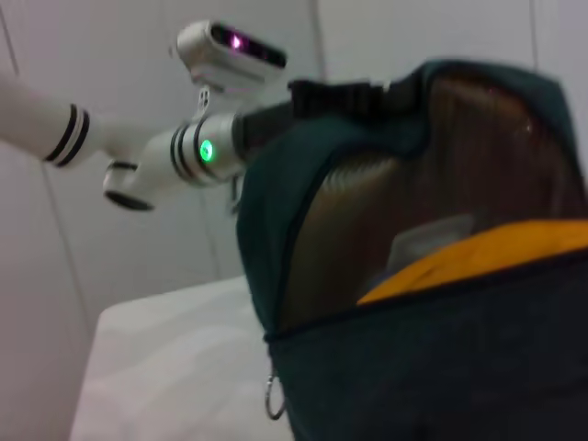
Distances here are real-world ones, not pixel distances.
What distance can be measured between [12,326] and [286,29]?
3.124 feet

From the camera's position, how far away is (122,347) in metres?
0.601

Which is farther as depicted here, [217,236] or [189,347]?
[217,236]

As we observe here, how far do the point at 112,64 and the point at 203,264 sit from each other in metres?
0.491

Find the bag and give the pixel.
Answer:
(441, 367)

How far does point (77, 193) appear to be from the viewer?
1261 millimetres

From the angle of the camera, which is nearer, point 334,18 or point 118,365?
point 118,365

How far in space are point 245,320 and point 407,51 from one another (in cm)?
52.7

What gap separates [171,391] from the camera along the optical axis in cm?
50.2

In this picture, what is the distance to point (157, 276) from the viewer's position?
1.335 meters

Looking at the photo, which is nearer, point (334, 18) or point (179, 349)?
point (179, 349)

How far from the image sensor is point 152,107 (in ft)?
4.069

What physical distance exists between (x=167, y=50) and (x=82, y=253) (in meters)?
0.504

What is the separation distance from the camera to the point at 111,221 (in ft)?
4.224

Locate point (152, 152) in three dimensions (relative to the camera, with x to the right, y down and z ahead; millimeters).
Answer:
(-136, -65, 515)

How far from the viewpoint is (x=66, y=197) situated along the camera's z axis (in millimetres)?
1260

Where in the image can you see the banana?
[487,261]

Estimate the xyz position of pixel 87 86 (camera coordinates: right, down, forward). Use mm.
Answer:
(-459, -294, 1213)

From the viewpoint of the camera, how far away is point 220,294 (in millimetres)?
726
